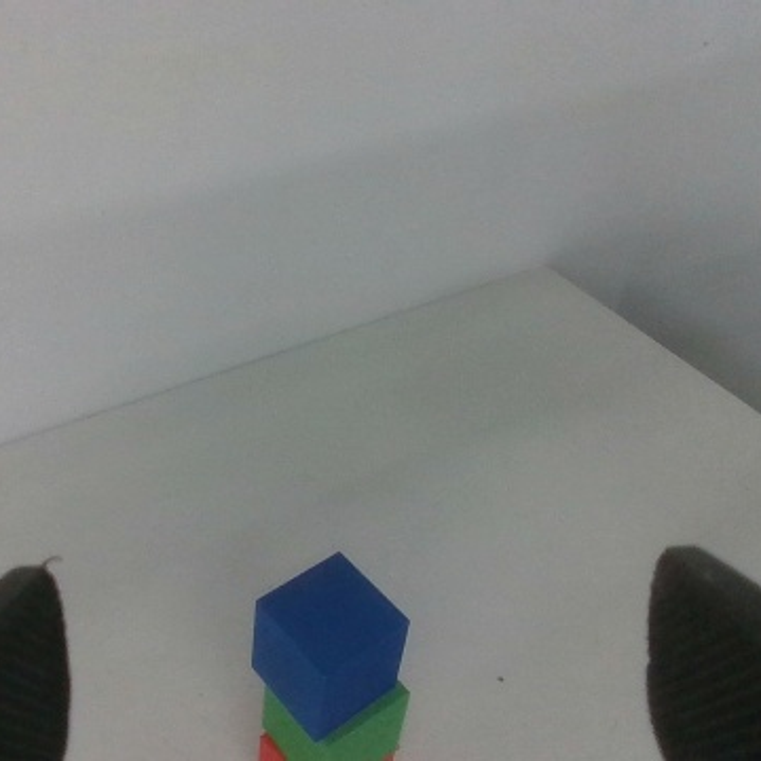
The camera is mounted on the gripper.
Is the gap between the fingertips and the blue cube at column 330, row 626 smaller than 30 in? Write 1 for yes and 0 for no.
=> 1
